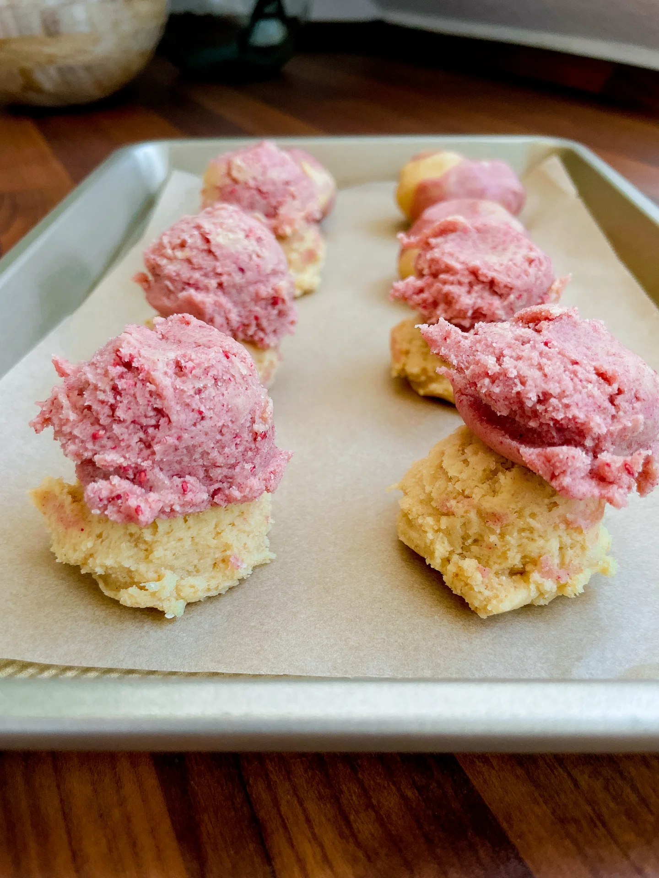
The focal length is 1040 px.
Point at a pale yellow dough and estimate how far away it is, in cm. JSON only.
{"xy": [156, 548], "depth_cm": 20.9}
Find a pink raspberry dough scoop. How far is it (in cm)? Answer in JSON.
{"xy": [165, 423], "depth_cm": 20.1}
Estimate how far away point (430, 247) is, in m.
0.277
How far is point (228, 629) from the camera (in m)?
0.208
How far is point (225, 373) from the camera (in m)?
0.208
